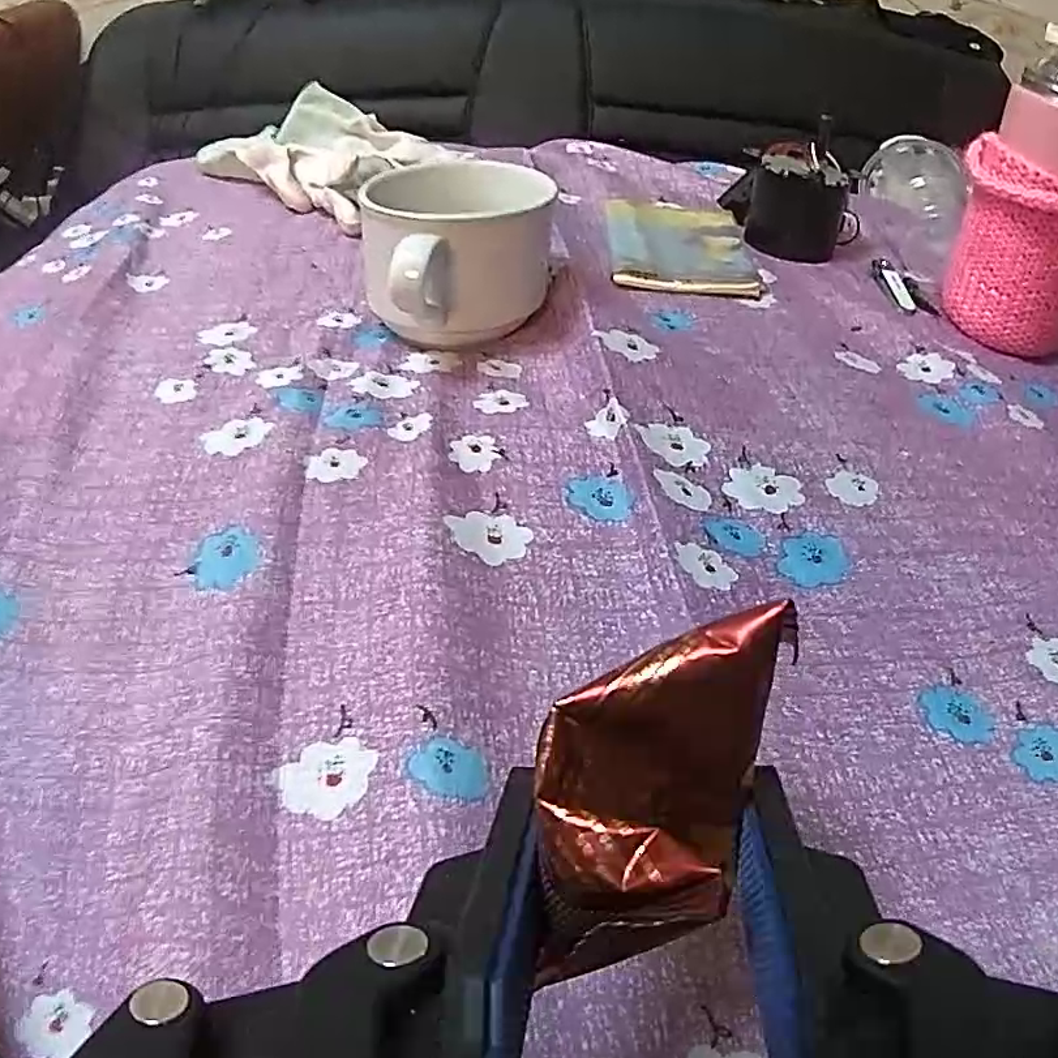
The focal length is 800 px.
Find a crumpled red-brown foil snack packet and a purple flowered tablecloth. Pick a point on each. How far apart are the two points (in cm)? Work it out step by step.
Crumpled red-brown foil snack packet: at (663, 748), depth ≈ 10.3 cm
Purple flowered tablecloth: at (389, 617), depth ≈ 21.7 cm
Gap in the image plane ≈ 7.5 cm
Depth gap = 21.7 - 10.3 = 11.4 cm
Distance = √(gap in the image plane² + depth gap²) = √(7.5² + 11.4²) = 13.6 cm
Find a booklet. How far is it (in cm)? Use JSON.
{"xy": [682, 249], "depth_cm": 42.3}
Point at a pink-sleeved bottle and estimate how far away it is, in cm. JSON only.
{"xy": [1035, 226], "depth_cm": 35.0}
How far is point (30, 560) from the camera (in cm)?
20.9
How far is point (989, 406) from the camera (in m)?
0.346
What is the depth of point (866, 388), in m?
0.344
